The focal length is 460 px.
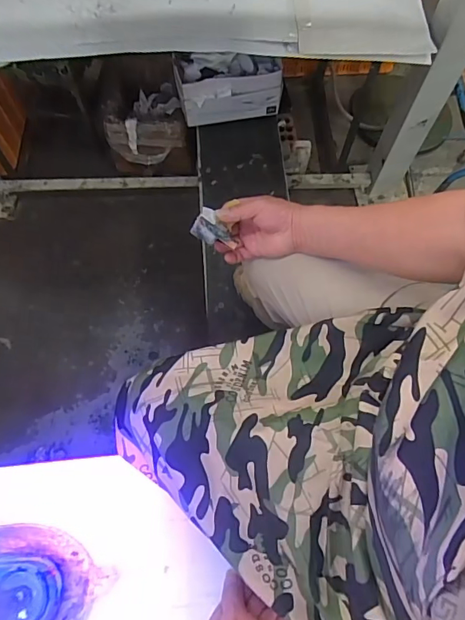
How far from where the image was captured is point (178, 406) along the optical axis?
57.0 cm

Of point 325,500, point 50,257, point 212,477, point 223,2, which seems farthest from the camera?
point 50,257

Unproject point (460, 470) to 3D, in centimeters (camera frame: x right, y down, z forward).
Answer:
(13.0, 8.9, 26.3)

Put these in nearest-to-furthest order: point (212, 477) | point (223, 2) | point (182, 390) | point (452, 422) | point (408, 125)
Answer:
point (452, 422) → point (212, 477) → point (182, 390) → point (223, 2) → point (408, 125)

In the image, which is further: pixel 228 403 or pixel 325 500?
pixel 228 403

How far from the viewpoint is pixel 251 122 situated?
56.81 inches

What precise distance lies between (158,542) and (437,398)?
453 mm

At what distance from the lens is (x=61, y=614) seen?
1.875ft

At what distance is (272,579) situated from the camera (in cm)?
50.2

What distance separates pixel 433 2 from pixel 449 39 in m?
0.79

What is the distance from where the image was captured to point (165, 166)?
170.4 centimetres

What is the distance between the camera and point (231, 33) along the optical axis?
103.9 centimetres

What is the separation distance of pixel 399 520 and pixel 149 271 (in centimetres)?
142.7

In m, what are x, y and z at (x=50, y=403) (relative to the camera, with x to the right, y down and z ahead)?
(-0.572, 0.287, 1.496)

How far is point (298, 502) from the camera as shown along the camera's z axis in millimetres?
478

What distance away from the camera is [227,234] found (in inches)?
25.08

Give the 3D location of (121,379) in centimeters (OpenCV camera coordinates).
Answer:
(-35.6, 21.6, 151.5)

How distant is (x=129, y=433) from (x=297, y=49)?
91.5 cm

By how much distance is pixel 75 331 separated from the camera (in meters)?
1.59

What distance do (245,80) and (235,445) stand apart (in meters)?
1.13

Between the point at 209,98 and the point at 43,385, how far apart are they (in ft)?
3.43

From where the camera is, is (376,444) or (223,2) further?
(223,2)

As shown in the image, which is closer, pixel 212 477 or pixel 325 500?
pixel 325 500
